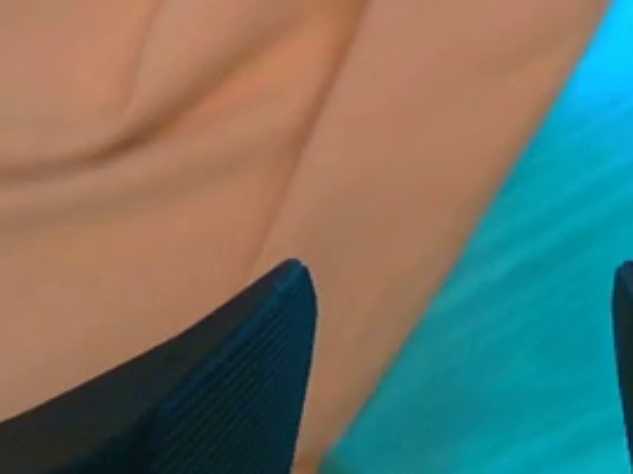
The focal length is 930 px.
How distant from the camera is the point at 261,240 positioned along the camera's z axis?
0.821ft

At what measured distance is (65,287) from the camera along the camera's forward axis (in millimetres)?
259

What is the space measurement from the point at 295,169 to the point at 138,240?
0.148 feet

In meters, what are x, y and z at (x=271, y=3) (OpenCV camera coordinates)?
(-0.011, -0.061, 0.245)

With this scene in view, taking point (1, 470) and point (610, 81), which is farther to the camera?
point (610, 81)

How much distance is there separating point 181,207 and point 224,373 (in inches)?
5.88

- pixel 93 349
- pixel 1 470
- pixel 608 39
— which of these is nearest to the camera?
pixel 1 470

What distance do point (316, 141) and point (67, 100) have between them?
66 mm

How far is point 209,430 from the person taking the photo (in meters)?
0.104

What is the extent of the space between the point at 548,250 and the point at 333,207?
58 millimetres

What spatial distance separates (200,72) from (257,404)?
0.470 ft

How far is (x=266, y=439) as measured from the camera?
0.127 metres

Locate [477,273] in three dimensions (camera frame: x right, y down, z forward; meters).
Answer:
(0.043, 0.010, 0.246)

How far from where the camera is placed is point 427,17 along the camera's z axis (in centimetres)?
23.8

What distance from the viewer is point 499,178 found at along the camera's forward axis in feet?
0.780

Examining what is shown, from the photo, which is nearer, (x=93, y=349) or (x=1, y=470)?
(x=1, y=470)

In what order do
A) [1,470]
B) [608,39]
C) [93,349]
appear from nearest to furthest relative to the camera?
[1,470], [608,39], [93,349]

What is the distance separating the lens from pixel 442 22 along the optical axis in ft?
0.779

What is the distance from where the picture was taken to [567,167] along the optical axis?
0.792 ft

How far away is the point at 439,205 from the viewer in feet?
0.787

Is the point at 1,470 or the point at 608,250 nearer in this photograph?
the point at 1,470

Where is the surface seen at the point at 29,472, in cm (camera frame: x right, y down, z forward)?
(-2.1, 1.7, 7.4)
